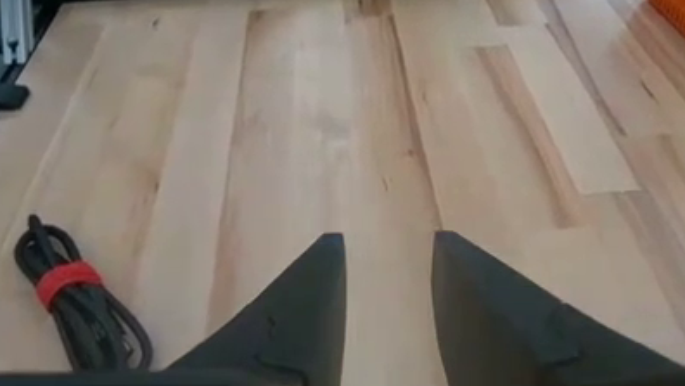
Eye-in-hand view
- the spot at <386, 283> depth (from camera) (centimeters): 32
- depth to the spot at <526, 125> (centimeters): 41
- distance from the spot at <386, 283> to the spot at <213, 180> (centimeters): 14
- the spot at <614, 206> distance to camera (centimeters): 36
